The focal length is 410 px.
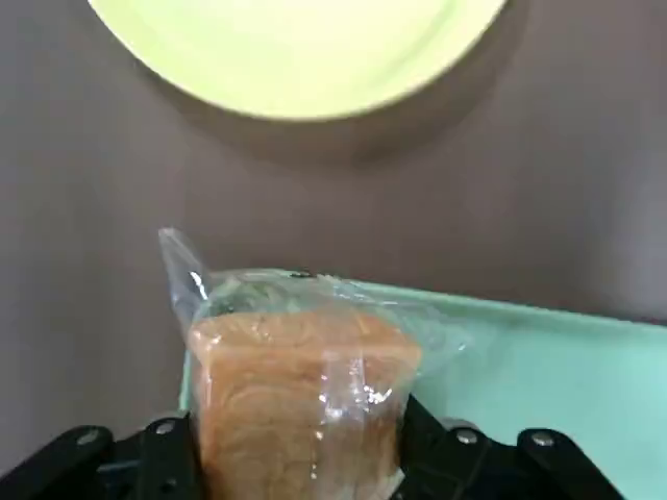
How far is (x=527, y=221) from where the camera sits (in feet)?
0.592

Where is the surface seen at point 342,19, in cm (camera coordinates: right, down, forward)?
(0.3, -9.9, 16.8)

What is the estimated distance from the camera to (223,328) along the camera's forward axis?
0.443 ft

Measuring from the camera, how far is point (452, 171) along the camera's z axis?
17.8 centimetres

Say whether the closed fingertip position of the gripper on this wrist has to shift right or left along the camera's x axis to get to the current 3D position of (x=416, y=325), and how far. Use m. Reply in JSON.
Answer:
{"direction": "right", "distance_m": 0.044}

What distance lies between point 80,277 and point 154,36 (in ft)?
0.349

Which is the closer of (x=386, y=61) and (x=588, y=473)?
(x=588, y=473)

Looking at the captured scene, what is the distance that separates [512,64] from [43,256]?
22.2 cm

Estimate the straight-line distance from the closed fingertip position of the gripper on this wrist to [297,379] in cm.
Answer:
3.2

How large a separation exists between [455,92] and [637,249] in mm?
110

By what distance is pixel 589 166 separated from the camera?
0.179 m

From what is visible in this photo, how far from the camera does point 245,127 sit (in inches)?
6.87

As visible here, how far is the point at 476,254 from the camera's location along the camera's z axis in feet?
0.594

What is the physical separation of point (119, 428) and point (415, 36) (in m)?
0.216

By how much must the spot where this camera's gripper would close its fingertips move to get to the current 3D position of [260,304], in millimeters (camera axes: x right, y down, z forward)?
(-24, -29, 19)

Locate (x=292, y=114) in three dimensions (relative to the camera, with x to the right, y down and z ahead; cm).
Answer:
(-1.7, -5.6, 15.9)

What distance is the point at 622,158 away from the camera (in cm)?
18.0

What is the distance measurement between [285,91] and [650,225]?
174 millimetres

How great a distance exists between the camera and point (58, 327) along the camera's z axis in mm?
179

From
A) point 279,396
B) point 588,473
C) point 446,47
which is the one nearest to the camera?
point 588,473

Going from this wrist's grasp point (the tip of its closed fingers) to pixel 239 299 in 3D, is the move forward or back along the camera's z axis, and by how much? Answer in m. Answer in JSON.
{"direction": "forward", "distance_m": 0.019}

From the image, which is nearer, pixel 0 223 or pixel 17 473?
pixel 17 473

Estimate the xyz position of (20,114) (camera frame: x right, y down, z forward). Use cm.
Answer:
(-13.5, -6.1, 17.2)

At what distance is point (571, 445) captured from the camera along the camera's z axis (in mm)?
97

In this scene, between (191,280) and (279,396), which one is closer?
(279,396)

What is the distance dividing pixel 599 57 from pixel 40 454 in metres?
0.242

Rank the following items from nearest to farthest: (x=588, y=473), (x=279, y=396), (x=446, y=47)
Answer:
1. (x=588, y=473)
2. (x=279, y=396)
3. (x=446, y=47)
